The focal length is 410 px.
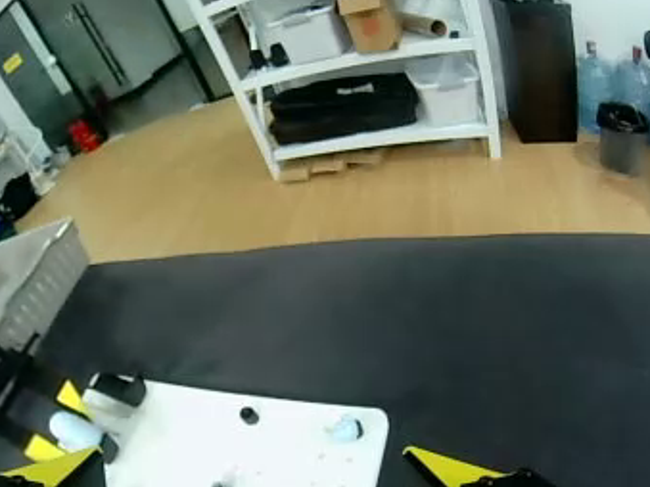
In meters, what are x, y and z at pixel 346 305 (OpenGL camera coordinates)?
(0.019, -0.054, -0.353)

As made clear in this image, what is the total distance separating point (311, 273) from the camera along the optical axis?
15.64 inches

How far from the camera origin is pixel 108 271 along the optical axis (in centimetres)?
52.1

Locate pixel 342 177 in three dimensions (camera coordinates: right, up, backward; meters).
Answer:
(0.088, 0.327, -1.991)

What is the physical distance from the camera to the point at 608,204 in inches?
54.18

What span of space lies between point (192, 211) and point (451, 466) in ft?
7.337

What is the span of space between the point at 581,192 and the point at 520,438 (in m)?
1.609

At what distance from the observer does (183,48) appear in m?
3.381

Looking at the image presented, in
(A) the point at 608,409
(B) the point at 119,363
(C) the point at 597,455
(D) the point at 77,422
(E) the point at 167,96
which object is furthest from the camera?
(E) the point at 167,96

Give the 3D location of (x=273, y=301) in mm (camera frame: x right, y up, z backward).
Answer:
(-49, -55, -380)

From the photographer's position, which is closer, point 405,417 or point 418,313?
point 405,417

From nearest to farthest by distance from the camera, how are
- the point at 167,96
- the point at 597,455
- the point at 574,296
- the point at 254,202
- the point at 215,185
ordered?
1. the point at 597,455
2. the point at 574,296
3. the point at 254,202
4. the point at 215,185
5. the point at 167,96

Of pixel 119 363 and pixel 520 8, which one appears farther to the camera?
pixel 520 8

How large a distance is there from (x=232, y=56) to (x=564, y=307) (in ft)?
11.058

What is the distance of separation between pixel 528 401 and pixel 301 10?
72.52 inches

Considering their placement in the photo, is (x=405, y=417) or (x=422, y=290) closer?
(x=405, y=417)

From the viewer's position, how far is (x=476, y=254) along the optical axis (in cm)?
35.9

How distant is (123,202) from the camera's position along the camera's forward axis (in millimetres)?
2642

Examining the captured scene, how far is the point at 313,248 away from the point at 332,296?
0.076 metres

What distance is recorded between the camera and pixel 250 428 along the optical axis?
10.81 inches

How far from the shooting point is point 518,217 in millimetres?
1454

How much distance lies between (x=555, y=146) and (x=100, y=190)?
3.239m

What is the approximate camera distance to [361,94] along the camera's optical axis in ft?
6.156
